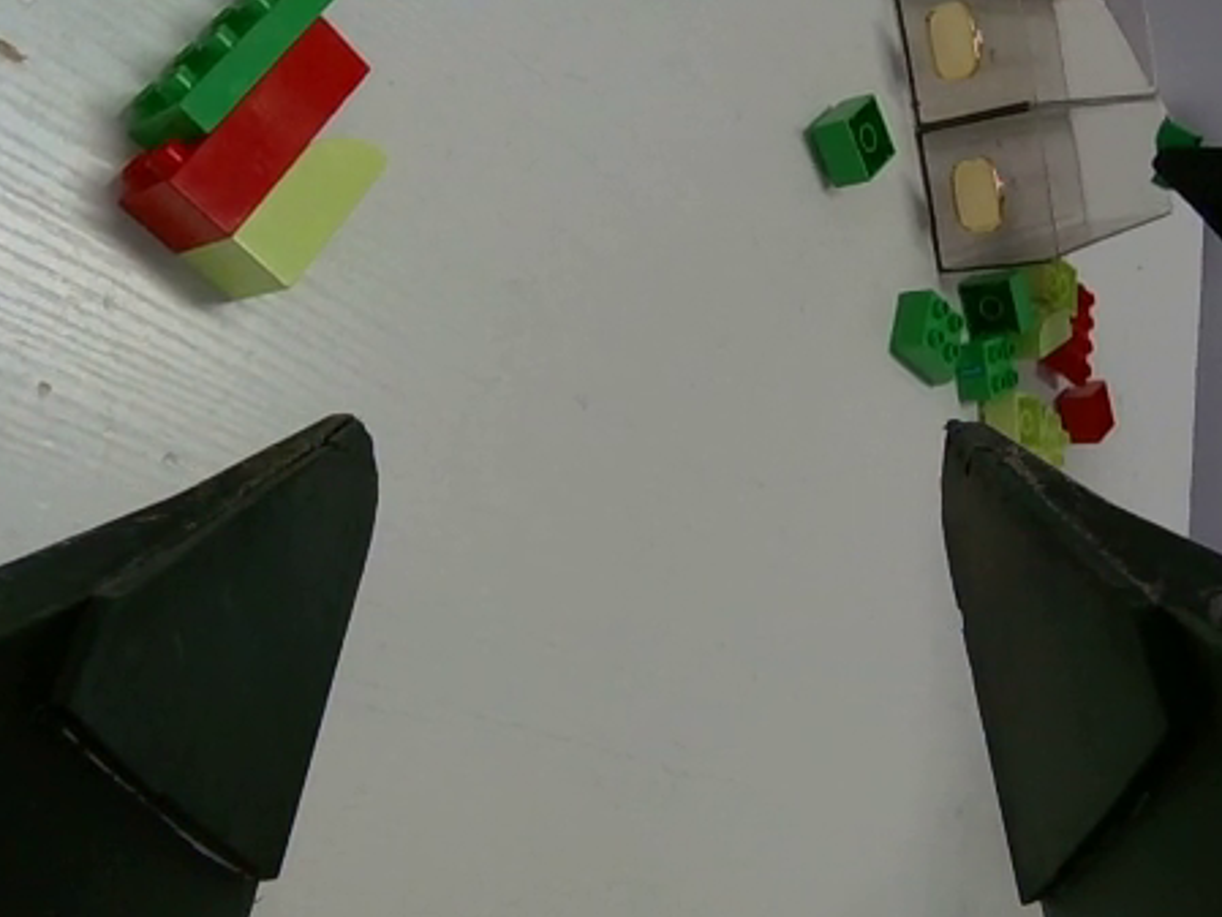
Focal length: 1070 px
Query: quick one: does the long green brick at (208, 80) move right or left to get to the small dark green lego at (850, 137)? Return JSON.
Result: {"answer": "right"}
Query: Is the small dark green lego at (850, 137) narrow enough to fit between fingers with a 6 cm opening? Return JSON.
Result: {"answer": true}
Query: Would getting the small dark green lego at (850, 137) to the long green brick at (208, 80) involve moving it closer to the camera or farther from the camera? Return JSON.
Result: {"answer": "closer"}
